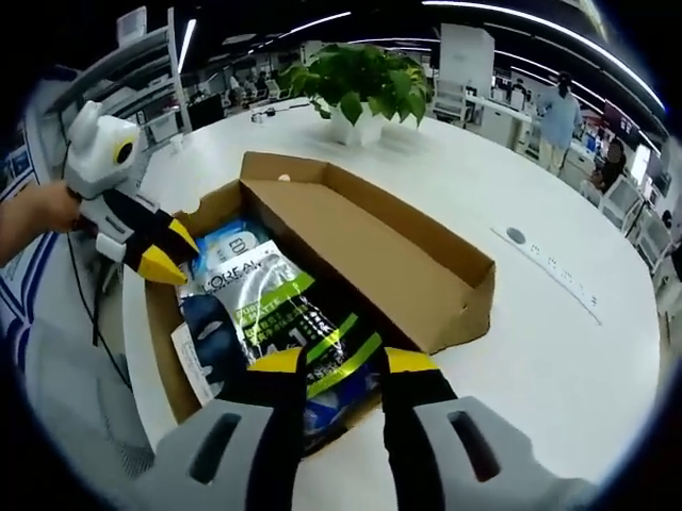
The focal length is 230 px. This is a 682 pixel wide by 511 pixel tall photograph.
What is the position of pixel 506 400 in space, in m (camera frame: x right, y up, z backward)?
(0.168, -0.153, -0.144)

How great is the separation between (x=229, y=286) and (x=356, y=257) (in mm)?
118

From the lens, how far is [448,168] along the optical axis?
0.464m

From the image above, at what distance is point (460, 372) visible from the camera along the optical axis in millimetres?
177

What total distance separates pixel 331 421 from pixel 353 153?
0.537 meters

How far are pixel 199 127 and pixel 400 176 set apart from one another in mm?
2471

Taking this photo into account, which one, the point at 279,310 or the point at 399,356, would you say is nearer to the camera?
the point at 399,356

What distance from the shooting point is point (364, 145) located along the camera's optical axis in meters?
0.557

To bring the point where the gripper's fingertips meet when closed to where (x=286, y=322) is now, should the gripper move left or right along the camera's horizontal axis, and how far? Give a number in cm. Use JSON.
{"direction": "left", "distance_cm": 5.3}

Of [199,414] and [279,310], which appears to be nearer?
[199,414]

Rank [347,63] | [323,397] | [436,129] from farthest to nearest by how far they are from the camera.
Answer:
1. [436,129]
2. [347,63]
3. [323,397]

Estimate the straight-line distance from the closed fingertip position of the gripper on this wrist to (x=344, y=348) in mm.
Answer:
17

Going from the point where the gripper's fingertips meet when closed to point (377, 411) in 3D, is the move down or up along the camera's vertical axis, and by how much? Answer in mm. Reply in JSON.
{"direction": "down", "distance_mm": 87}

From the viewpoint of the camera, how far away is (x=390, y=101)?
1.388 ft

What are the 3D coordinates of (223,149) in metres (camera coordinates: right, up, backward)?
(-0.420, 0.361, -0.656)

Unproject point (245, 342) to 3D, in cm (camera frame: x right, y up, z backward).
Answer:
(-7.1, -6.7, -14.5)

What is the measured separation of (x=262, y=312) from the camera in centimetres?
16.7

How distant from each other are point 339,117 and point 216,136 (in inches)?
26.81

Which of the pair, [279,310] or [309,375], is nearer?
[309,375]

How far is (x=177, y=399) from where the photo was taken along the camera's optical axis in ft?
0.324

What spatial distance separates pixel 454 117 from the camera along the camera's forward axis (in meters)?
2.375

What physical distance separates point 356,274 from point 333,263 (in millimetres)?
19

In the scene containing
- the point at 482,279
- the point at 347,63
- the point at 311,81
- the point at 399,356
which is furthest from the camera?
the point at 311,81

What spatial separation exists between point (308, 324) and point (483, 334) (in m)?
0.116

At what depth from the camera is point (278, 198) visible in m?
0.249

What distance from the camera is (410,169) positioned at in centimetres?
45.3

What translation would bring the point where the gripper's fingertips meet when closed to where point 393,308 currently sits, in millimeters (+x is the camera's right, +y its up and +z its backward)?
(23, 17, -16)
